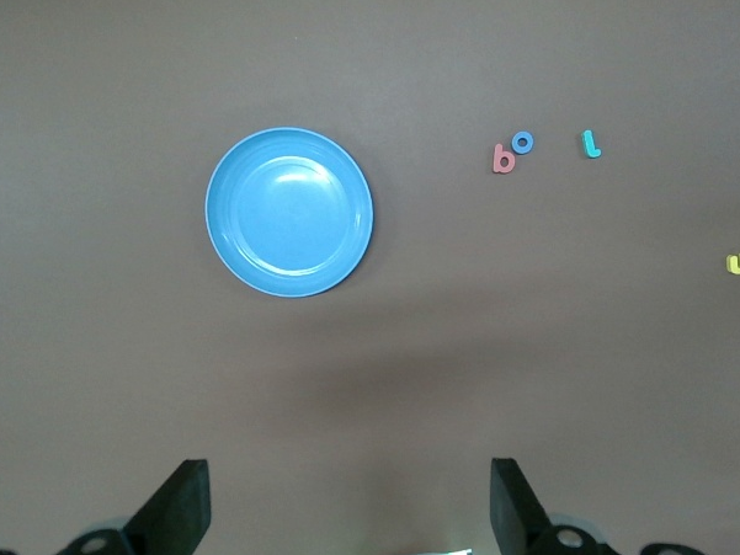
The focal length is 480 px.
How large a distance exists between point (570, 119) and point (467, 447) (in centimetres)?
43.3

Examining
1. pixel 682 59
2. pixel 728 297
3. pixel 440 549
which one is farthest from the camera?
pixel 440 549

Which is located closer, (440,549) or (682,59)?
(682,59)

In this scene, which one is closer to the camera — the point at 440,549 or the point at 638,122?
the point at 638,122

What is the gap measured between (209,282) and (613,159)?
1.691 ft

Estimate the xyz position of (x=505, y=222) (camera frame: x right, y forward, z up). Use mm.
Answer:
(165, 578, 67)

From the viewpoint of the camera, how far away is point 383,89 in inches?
21.95

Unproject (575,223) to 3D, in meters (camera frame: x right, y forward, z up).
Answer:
(0.251, 0.575, 0.066)

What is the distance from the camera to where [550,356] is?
1.983 feet

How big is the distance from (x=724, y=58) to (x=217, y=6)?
580 millimetres

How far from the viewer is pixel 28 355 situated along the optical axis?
2.084 ft

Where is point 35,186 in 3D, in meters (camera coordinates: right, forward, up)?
(-0.412, 0.595, 0.112)

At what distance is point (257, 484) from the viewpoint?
65.5 centimetres

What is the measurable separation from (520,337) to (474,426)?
0.134 m

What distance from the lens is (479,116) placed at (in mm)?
558

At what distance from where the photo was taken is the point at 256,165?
0.571 metres

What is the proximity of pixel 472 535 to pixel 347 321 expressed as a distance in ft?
1.167

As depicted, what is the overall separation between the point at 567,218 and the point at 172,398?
55.7 centimetres

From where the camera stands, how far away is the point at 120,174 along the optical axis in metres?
0.588

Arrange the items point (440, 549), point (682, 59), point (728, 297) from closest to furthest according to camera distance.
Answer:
point (682, 59) → point (728, 297) → point (440, 549)

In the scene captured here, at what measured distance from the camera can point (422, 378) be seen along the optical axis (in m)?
0.617

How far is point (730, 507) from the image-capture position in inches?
24.84

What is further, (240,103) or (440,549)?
(440,549)
